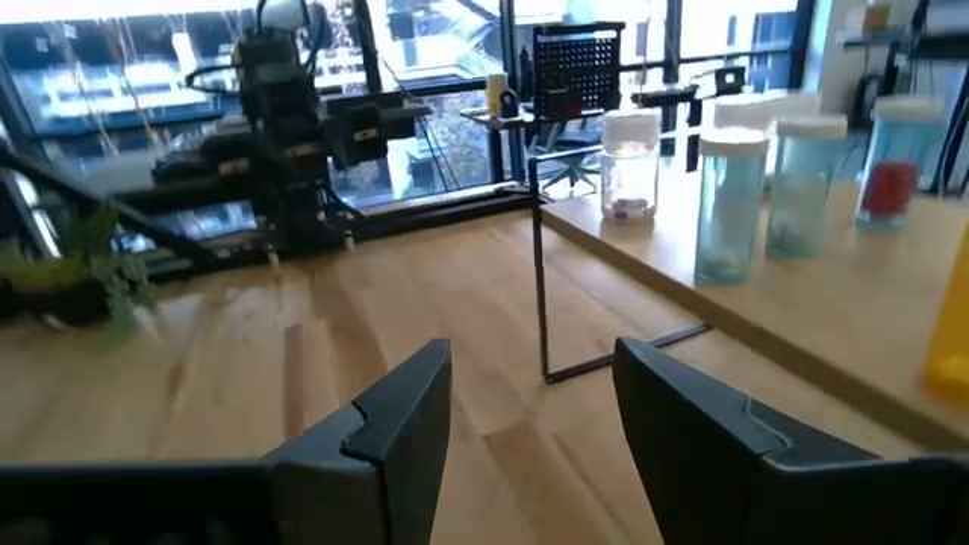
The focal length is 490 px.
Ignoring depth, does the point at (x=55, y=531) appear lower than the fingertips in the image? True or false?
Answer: true
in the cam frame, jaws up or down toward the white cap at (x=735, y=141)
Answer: up
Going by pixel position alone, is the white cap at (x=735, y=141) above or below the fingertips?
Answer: above
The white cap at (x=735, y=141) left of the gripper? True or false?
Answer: false
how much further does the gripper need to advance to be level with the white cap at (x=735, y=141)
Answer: 9.9 cm
